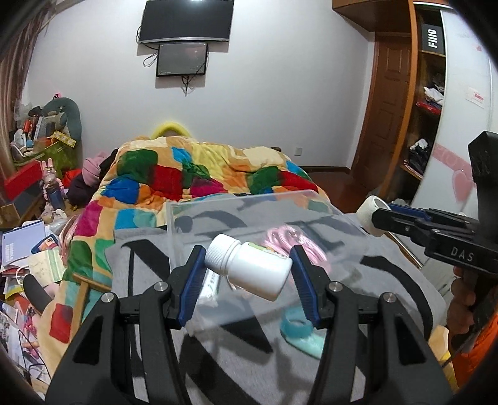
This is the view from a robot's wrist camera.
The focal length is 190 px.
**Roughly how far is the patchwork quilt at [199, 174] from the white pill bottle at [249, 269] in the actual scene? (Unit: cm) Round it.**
71 centimeters

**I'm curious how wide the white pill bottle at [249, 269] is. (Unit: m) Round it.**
0.03 meters

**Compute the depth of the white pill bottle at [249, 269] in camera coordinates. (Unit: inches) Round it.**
4 inches

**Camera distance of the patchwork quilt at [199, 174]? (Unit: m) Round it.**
0.76 meters

